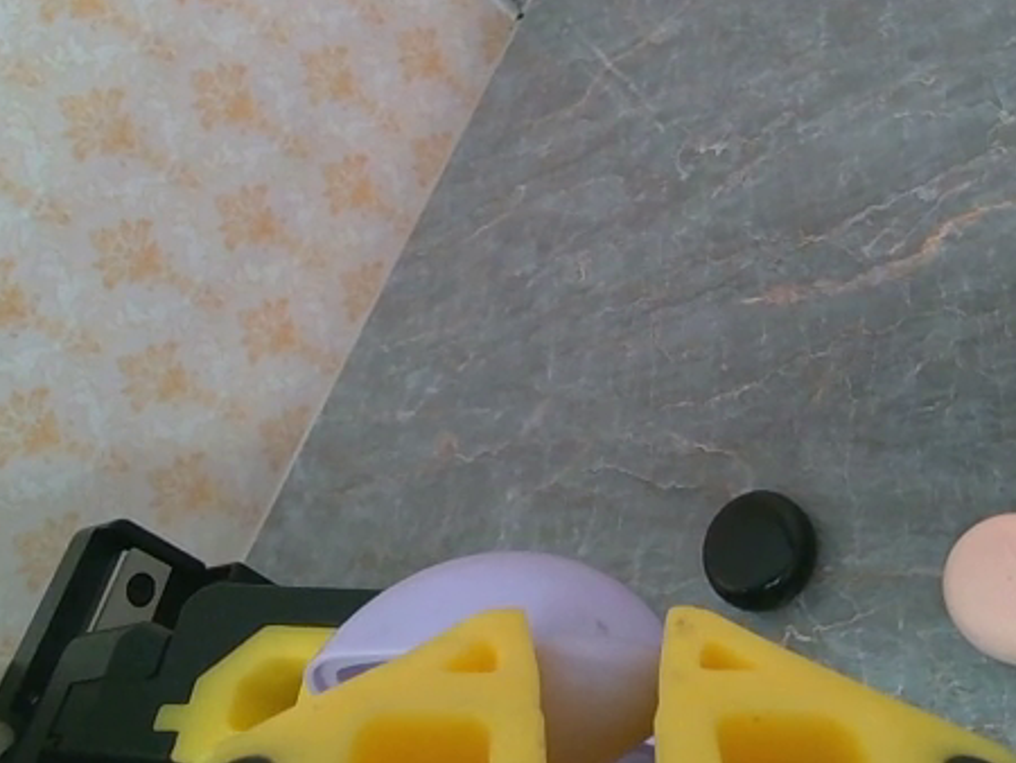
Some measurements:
Prompt: Is the width of the black disc case at pixel <759, 549> too great for fingers that open to 11 centimetres? Yes or no?
Response: No

Prompt: Right or left? Which way must the black disc case at pixel <759, 549> be moved for it to appear horizontally centred in the photo?
Response: Left

